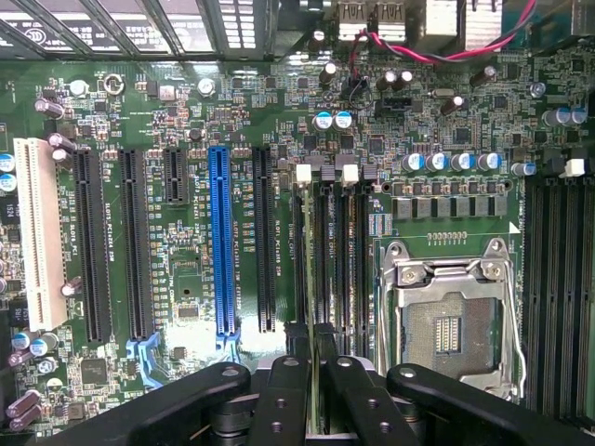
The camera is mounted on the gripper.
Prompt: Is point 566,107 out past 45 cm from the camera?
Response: no

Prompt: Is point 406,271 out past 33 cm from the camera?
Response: no

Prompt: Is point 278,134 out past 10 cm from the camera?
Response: yes

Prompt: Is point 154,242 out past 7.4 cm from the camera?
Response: yes

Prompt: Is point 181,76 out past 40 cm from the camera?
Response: no

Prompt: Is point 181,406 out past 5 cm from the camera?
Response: yes

